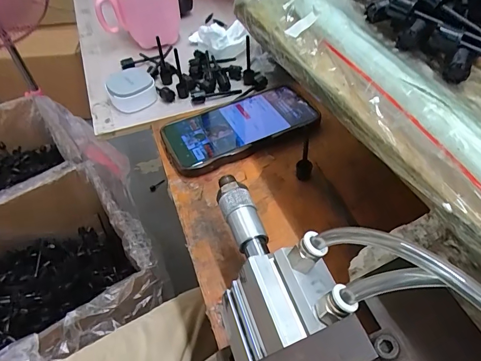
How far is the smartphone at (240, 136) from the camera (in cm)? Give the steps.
Opposite edges: (167, 156), (311, 105)
True span across the view ≈ 16.6 cm
Span in the image = √((311 - 167)² + (156 - 105)²) = 153 px
Focal length ≈ 370 px
Distance from the camera = focal length × true span / span in the image = 370 × 16.6 / 153 = 40.1 cm
